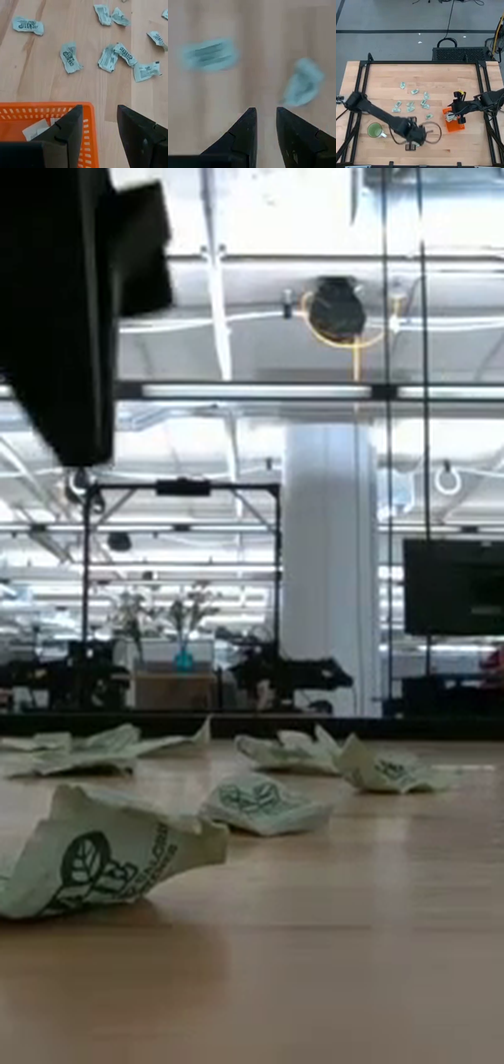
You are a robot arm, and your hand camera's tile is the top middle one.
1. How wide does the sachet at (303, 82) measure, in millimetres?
33mm
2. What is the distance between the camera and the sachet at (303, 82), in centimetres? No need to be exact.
19cm
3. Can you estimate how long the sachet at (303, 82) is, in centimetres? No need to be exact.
5cm
